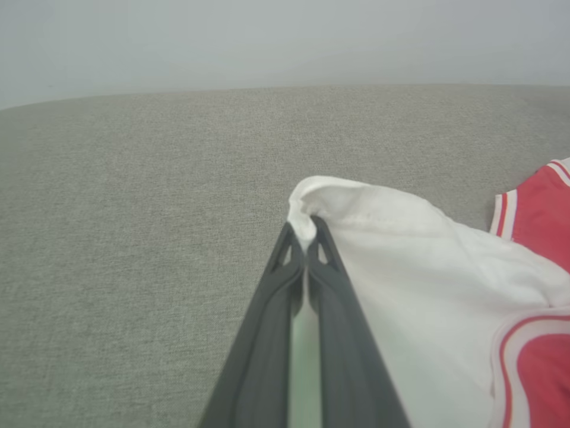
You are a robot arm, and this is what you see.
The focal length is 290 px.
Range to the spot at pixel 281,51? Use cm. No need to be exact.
48 cm.

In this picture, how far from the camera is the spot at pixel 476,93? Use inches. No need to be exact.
That's 13 in.

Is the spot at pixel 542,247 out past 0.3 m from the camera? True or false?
false

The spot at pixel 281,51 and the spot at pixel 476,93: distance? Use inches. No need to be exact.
My estimate is 12 in.

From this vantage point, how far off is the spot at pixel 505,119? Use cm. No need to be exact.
About 30 cm from the camera.

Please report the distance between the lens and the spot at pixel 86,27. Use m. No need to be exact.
Around 0.45 m.

